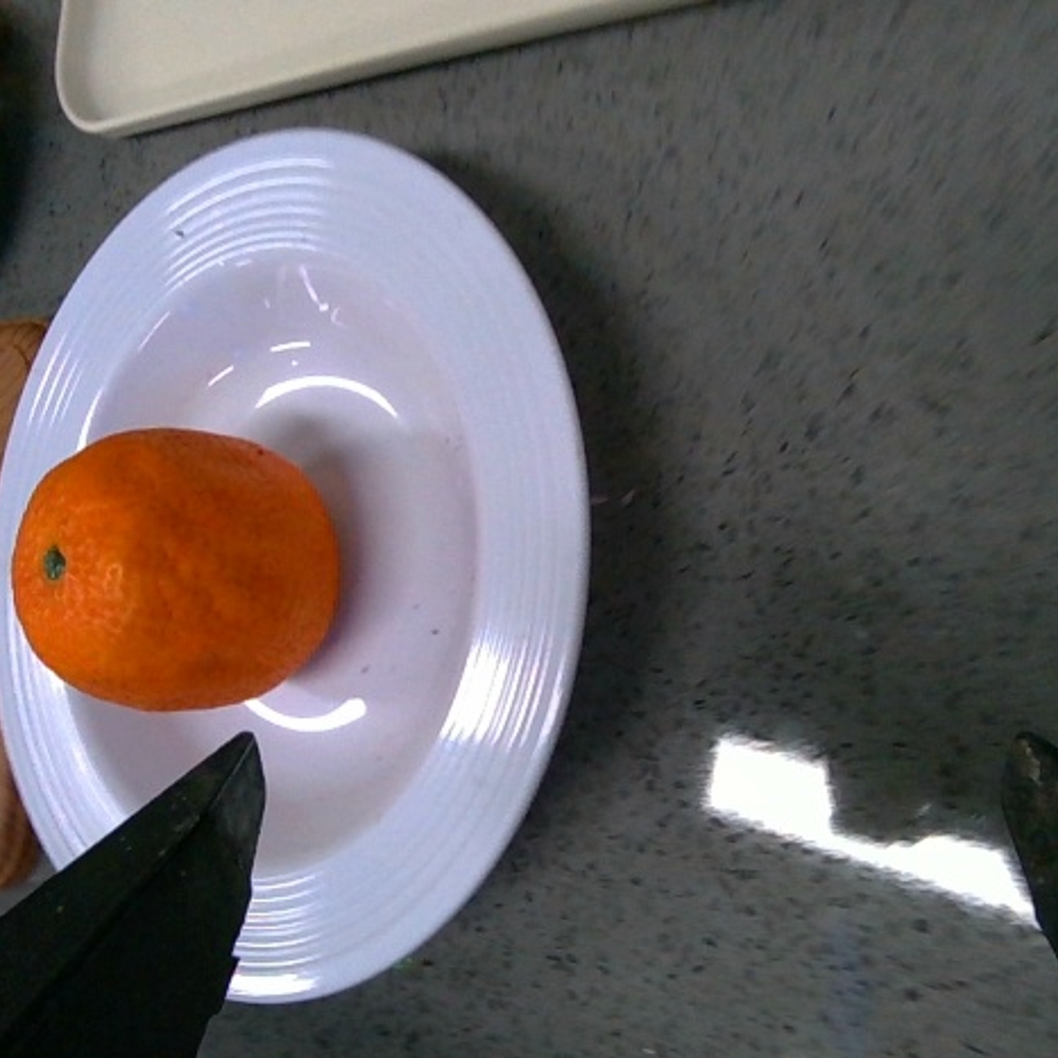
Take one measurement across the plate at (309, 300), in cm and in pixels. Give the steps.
Real span ~ 21.3 cm
Opposite edges: (288, 132), (288, 1000)
Apparent span = 1000 - 132 = 868 px
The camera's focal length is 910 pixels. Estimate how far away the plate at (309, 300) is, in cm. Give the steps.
Depth = focal length * real span / apparent span = 910 * 21.3 / 868 = 22.3 cm
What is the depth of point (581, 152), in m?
0.218
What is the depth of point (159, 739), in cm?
26.4
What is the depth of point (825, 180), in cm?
18.6
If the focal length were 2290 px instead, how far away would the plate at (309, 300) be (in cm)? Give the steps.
Depth = focal length * real span / apparent span = 2290 * 21.3 / 868 = 56.2 cm
